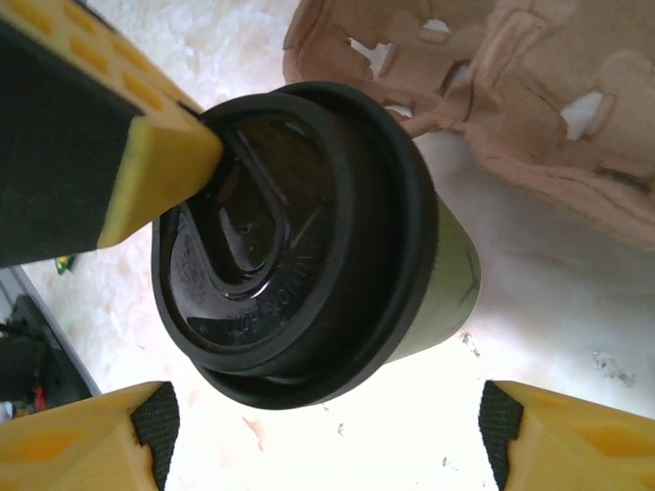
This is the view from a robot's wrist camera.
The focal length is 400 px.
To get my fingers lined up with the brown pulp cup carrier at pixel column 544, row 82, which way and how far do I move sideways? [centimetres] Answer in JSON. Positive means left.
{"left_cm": -9.0}
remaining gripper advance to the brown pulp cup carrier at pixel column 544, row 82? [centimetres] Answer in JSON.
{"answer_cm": 11.0}
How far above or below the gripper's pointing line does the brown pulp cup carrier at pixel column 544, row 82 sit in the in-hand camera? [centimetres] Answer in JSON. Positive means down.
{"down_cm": -6.3}
